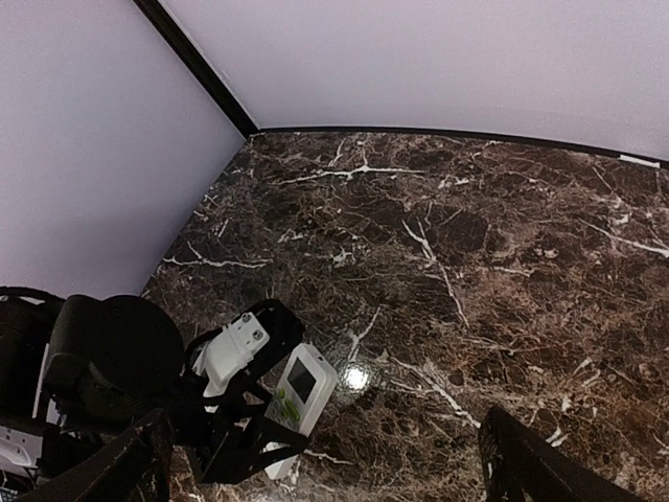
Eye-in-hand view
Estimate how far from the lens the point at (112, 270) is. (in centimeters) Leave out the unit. 64.4
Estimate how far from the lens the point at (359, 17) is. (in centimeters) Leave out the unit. 43.8
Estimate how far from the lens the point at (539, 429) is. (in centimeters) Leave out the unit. 26.1
